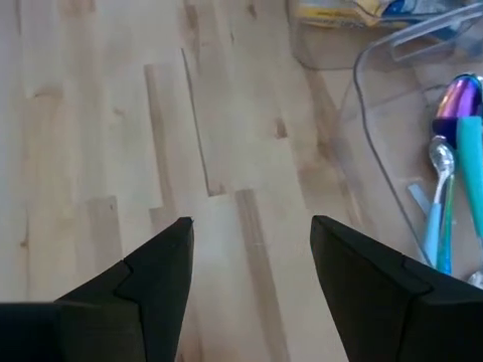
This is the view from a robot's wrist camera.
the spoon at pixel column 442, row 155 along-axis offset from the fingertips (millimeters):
192
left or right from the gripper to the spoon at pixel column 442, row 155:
right
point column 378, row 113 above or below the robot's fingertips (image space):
above
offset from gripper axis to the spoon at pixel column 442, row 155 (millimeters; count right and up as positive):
(186, -29)
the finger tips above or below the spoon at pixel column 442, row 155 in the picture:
below
